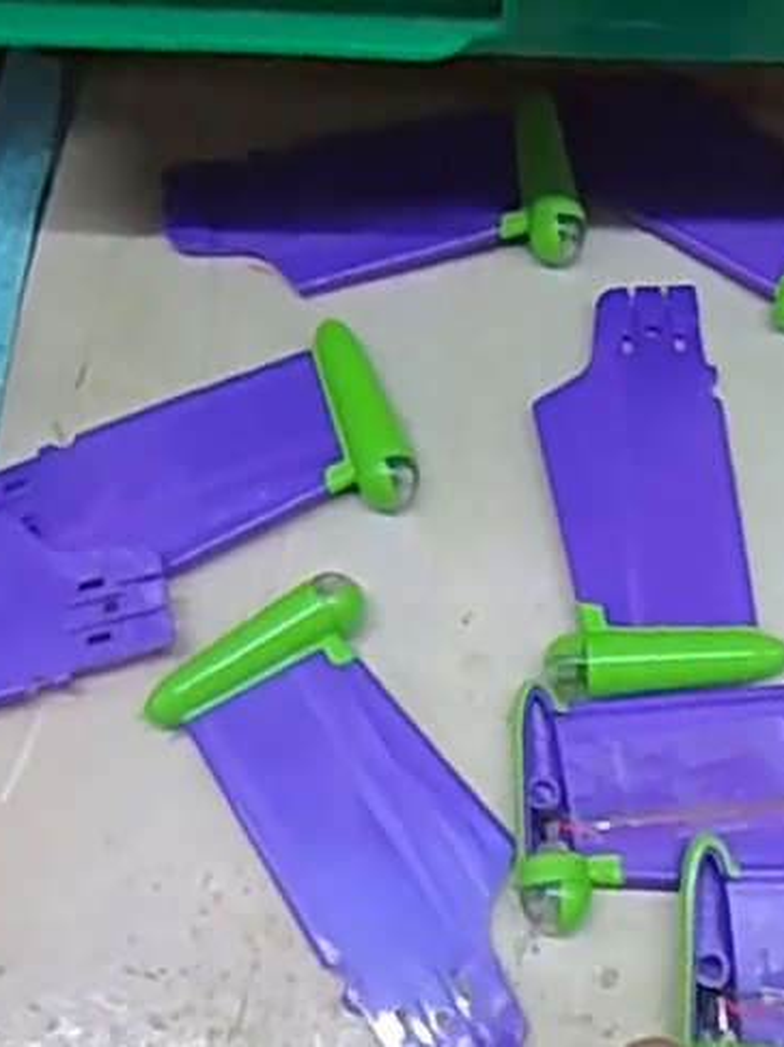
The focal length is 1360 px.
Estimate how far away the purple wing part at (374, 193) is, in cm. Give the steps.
Edge pixels: (172, 246), (572, 163)
Physical size: about 9.1 cm
Size in the image = sqrt((572 - 172)^2 + (246 - 163)^2) = 409 px
Depth = focal length * physical size / size in the image = 1360 * 9.1 / 409 = 30.3 cm
